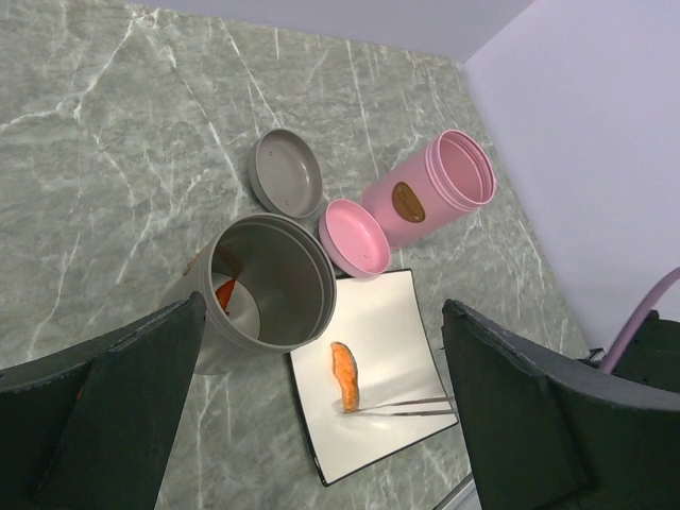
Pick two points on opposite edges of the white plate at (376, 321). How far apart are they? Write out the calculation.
Actual size ≈ 20.7 cm
Opposite edges: (337, 283), (389, 454)
Size in the image = sqrt((389 - 337)^2 + (454 - 283)^2) = 179 px
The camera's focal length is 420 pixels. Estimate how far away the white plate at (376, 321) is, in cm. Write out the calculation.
Depth = focal length * actual size / size in the image = 420 * 20.7 / 179 = 48.6 cm
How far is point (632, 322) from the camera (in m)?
0.297
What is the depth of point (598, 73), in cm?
78.1
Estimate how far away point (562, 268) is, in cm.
88.7
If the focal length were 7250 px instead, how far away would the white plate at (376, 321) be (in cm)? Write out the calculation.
Depth = focal length * actual size / size in the image = 7250 * 20.7 / 179 = 838.4 cm
